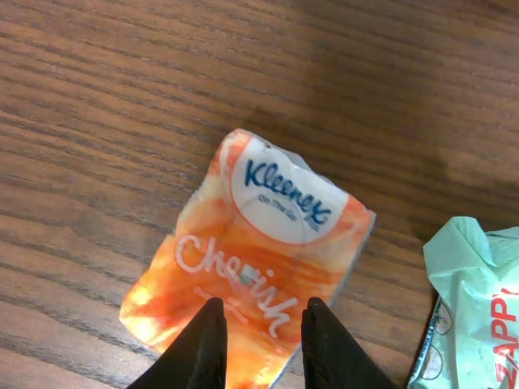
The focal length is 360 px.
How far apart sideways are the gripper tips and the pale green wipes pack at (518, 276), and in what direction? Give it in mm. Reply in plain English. The left/right displacement of the pale green wipes pack at (518, 276) relative to the tool tip is 78 millimeters to the right.
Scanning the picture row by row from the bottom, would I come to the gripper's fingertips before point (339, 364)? No.
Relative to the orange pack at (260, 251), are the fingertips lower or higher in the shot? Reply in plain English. The fingertips are lower in the shot.
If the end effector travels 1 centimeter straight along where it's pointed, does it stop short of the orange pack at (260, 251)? Yes
